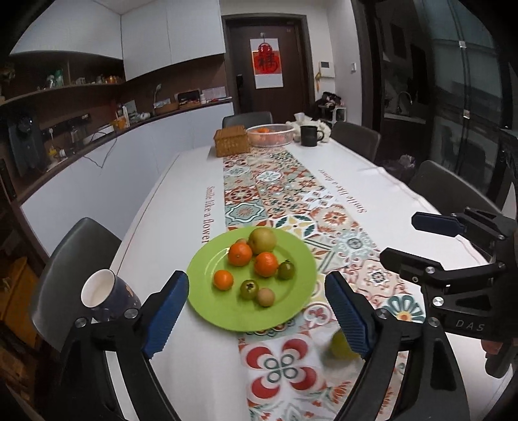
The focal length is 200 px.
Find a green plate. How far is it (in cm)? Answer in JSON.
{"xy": [223, 309], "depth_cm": 27.0}
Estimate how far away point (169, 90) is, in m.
1.642
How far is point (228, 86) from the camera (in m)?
1.735
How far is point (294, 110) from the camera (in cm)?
217.5
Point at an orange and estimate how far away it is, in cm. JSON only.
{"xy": [267, 263], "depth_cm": 30.1}
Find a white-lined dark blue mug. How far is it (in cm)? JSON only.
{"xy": [101, 290], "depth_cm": 23.6}
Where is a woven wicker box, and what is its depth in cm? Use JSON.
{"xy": [230, 141], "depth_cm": 83.9}
